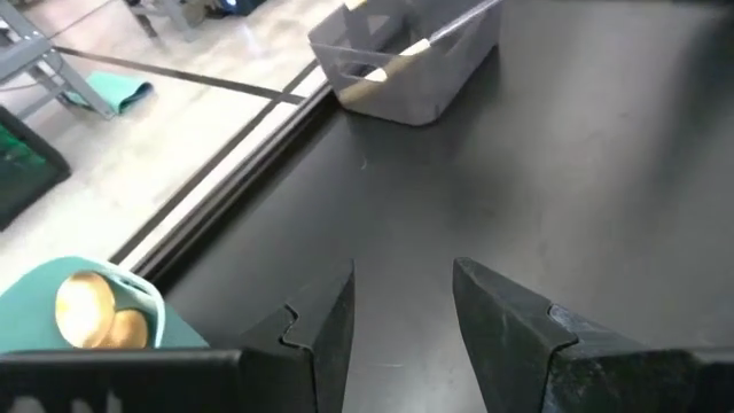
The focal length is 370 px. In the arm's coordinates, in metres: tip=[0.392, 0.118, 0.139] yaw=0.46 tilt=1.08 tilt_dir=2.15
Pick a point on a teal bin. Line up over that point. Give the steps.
Teal bin: pixel (29, 332)
Spot straight below the gripper: (442, 402)
Error right in the picture ~ -0.272 m
Error up in the picture ~ 0.046 m
Picture right, in the arm's axes = (cos(yaw), sin(yaw)) = (cos(0.46), sin(0.46)) = (0.896, 0.444)
Picture up, in the arm's axes = (-sin(yaw), cos(yaw)) = (-0.444, 0.896)
Move = error right * picture right + error up * picture up = -0.272 * (0.896, 0.444) + 0.046 * (-0.444, 0.896) = (-0.264, -0.080) m
Target = tip + move = (0.392, 0.118) + (-0.264, -0.080) = (0.128, 0.038) m
Length of the move = sqrt((-0.264)**2 + (-0.080)**2) = 0.276 m
Lined up already (within 0.02 m)? 0.276 >= 0.02, so no
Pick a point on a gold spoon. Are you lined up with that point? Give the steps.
Gold spoon: pixel (85, 297)
Spot straight below the gripper: (442, 402)
Error right in the picture ~ -0.229 m
Error up in the picture ~ 0.063 m
Picture right, in the arm's axes = (cos(yaw), sin(yaw)) = (cos(0.46), sin(0.46)) = (0.896, 0.444)
Picture up, in the arm's axes = (-sin(yaw), cos(yaw)) = (-0.444, 0.896)
Move = error right * picture right + error up * picture up = -0.229 * (0.896, 0.444) + 0.063 * (-0.444, 0.896) = (-0.233, -0.045) m
Target = tip + move = (0.392, 0.118) + (-0.233, -0.045) = (0.159, 0.073) m
Length of the move = sqrt((-0.233)**2 + (-0.045)**2) = 0.237 m
Lined up (within 0.02 m)? 0.237 >= 0.02, so no
